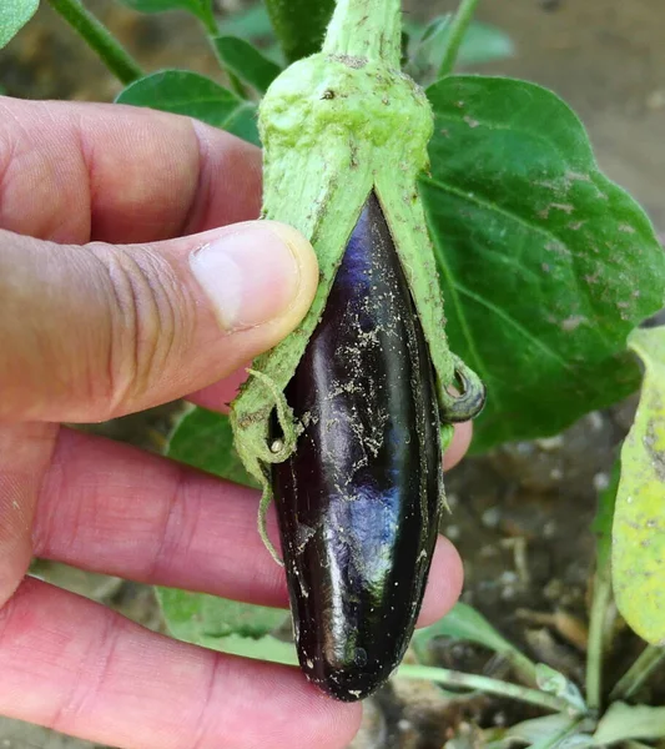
* **further back: the spot at [311, 4] or the spot at [161, 348]:** The spot at [311, 4]
* **range to the spot at [3, 210]:** 21.4 centimeters
* **the eggplant at [362, 473] distance from viewpoint:** 18.1 centimeters
* **straight-line distance the spot at [3, 210] to the eggplant at [362, 473]:** 7.8 centimeters
* **the spot at [221, 212] z distance from camera:** 24.5 centimeters
* **Euclidean the spot at [161, 348]–the spot at [311, 4]:** 8.1 centimeters
